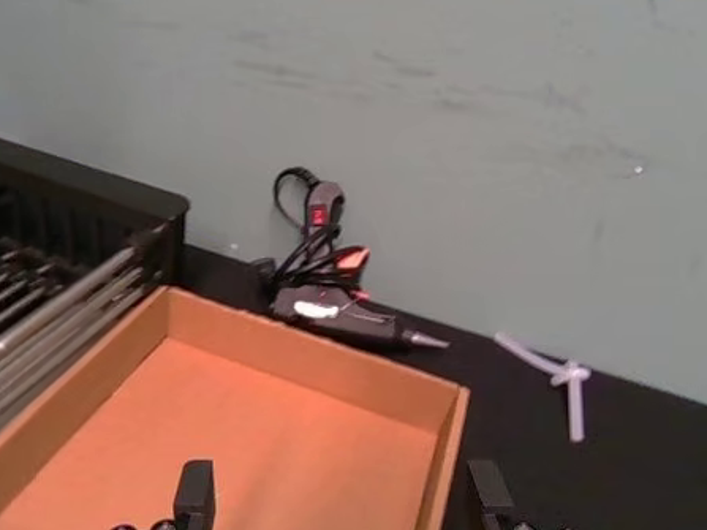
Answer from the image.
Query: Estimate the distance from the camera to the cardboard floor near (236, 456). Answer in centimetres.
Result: About 33.9 centimeters.
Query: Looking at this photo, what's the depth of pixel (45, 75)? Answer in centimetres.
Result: Roughly 49.8 centimeters from the viewpoint.
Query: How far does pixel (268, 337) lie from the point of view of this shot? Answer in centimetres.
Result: Its depth is about 38.9 centimeters.
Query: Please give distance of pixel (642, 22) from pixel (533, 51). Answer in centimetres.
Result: approx 5.8 centimeters
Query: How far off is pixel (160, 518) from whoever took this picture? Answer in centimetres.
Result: The camera is 29.6 centimeters from pixel (160, 518).
